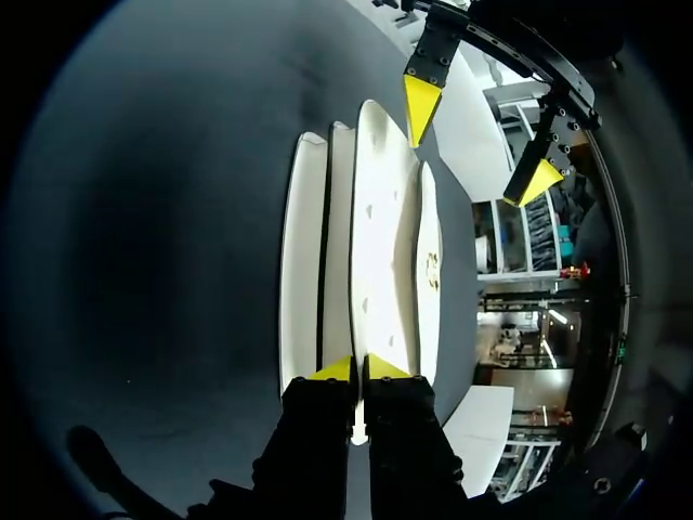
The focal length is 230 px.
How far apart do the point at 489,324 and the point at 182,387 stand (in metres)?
3.905

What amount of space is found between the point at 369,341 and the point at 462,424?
17.85 inches

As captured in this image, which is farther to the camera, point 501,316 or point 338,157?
point 501,316

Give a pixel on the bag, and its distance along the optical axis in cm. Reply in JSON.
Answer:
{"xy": [380, 237], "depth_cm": 12.3}

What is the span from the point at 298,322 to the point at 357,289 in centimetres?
5.2

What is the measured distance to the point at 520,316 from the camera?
286.2 cm

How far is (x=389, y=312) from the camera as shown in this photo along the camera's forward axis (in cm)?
12.9

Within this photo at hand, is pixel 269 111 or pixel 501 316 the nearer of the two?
pixel 269 111

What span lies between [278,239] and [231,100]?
10.1 cm

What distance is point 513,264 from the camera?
207.9cm

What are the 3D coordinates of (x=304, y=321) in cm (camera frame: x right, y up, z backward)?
(-3.3, -3.2, -13.4)

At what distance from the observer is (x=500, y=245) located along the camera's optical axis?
216.7cm

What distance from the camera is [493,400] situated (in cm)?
45.9

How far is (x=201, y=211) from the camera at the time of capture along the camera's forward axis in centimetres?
9.4

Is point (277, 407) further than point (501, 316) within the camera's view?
No

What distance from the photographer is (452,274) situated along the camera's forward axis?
40.7 cm

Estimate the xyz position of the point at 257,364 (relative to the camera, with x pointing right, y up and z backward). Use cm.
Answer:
(-5.8, -5.5, -11.4)

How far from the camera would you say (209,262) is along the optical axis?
9.8 cm
